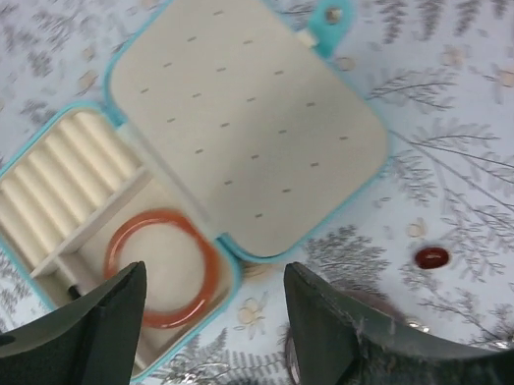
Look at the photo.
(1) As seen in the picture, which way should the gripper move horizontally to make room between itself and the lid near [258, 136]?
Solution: left
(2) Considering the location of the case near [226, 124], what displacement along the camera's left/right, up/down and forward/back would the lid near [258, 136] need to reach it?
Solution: 18 millimeters to the left / 8 millimeters up / 4 millimeters forward
